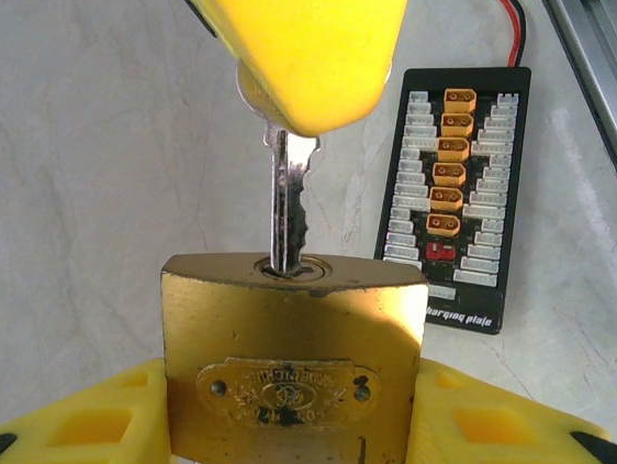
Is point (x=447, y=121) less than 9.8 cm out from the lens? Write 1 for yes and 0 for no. 0
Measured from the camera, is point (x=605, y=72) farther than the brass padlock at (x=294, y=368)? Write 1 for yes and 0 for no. 1
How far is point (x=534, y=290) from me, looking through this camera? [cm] 22.7 cm
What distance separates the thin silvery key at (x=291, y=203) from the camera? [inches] 3.0 in
